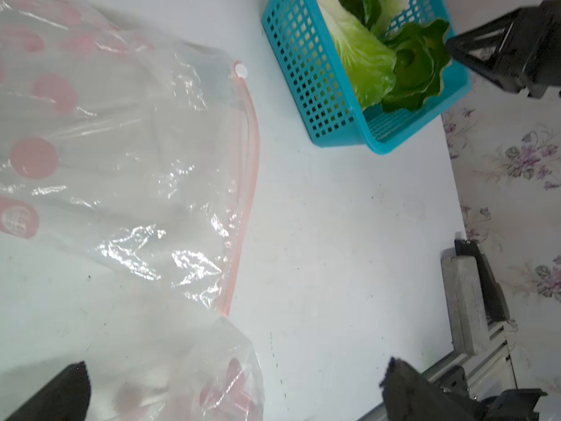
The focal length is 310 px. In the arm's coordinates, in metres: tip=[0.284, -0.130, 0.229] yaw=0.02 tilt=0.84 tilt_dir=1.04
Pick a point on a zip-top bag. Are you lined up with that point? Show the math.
Zip-top bag: at (90, 148)
Where the gripper would land if lowered straight down: (117, 313)
Gap right in the image ≈ -0.036 m
Gap up in the image ≈ 0.140 m
Image right, in the arm's axes = (cos(yaw), sin(yaw)) = (cos(0.02), sin(0.02)) = (1.000, 0.020)
Image up, in the arm's axes = (-sin(yaw), cos(yaw)) = (-0.020, 1.000)
Move = gap right × image right + gap up × image up = -0.036 × (1.000, 0.020) + 0.140 × (-0.020, 1.000) = (-0.039, 0.139) m
Target = tip + move = (0.284, -0.130) + (-0.039, 0.139) = (0.245, 0.009) m
Distance to move = √((-0.039)² + 0.139²) = 0.144 m
Lined up (within 0.02 m)? 0.144 ≥ 0.02, so no
